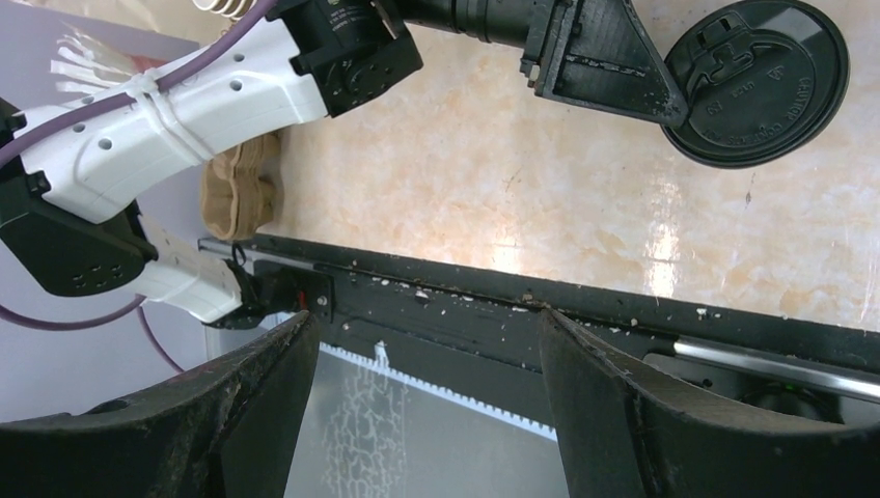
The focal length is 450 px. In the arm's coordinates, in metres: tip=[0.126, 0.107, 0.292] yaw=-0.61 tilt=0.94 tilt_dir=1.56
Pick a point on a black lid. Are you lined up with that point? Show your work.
Black lid: pixel (759, 61)
Where the gripper would land if lowered vertically: (644, 239)
Error right in the image ≈ 0.074 m
Error up in the image ≈ 0.108 m
Image right, in the arm's axes = (cos(yaw), sin(yaw)) = (cos(-0.61), sin(-0.61)) = (0.820, -0.573)
Image up, in the arm's axes = (-sin(yaw), cos(yaw)) = (0.573, 0.820)
Move = error right · image right + error up · image up = 0.074 · (0.820, -0.573) + 0.108 · (0.573, 0.820) = (0.123, 0.046) m
Target = tip + move = (0.126, 0.107) + (0.123, 0.046) = (0.249, 0.153) m
Distance to move = √(0.123² + 0.046²) = 0.131 m
Lined up (within 0.02 m)? 0.131 ≥ 0.02, so no
